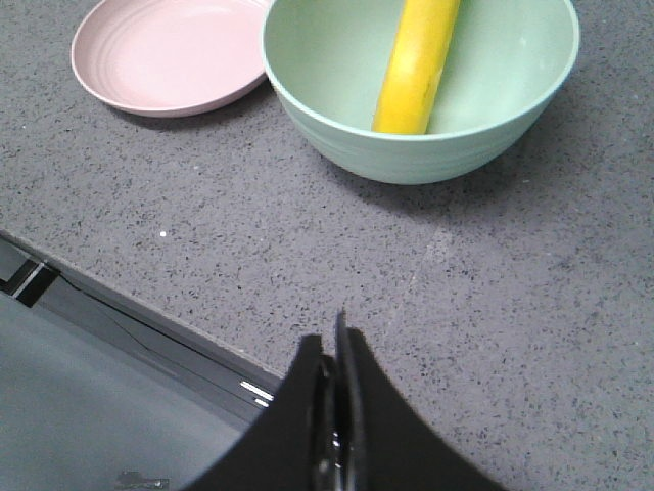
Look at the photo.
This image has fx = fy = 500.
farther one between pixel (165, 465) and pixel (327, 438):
Pixel (165, 465).
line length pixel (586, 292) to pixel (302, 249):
18.4cm.
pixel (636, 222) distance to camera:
34.1cm.
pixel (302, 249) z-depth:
35.1cm.
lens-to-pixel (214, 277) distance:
34.4cm.
